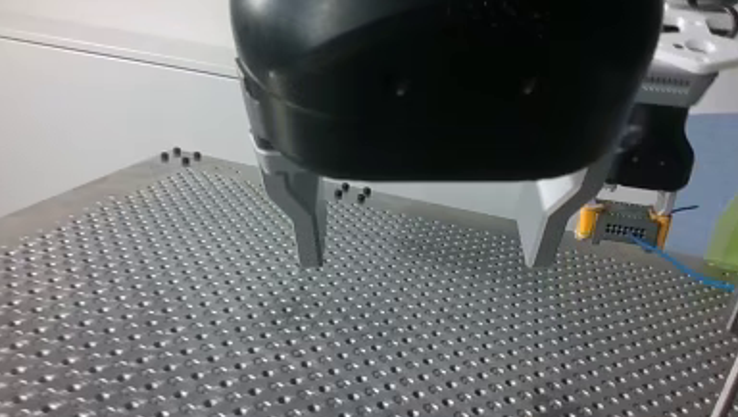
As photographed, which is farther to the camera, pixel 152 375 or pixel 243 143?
pixel 243 143

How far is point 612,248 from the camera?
2.221ft

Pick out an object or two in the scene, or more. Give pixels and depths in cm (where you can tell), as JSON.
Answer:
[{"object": "held connector", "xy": [627, 231], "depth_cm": 44.1}, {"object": "blue cable", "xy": [694, 277]}]

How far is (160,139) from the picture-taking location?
4.425ft

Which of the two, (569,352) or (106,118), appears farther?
(106,118)

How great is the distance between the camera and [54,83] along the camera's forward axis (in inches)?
54.29

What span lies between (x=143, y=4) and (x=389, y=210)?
3.110 ft

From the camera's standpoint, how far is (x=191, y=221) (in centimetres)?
60.3

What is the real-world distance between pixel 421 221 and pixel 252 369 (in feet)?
1.100

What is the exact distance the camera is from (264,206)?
26.34 inches

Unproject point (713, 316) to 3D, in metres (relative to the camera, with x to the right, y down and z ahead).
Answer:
(0.328, 0.102, 0.548)

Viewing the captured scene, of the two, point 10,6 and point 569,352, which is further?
point 10,6

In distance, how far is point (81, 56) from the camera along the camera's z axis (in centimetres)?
133.4

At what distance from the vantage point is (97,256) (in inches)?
20.15

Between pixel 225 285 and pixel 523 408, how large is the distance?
0.257 meters

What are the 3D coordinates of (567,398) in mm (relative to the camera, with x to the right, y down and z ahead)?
(140, 134, 405)

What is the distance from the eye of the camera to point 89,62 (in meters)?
1.331

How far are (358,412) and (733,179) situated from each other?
2.823 ft
